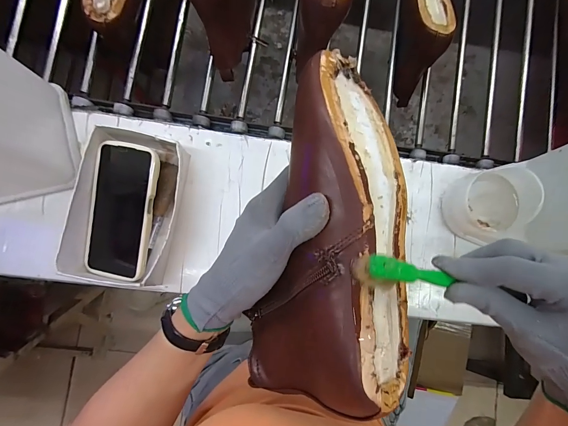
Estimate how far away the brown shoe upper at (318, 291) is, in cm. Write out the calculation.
Edge pixels: (330, 49), (330, 409)
Real span ≈ 26.8 cm
Span in pixels = 409 − 49 = 360 px
Focal length ≈ 310 px
Distance = focal length × real span ÷ span in pixels = 310 × 26.8 ÷ 360 = 23.1 cm
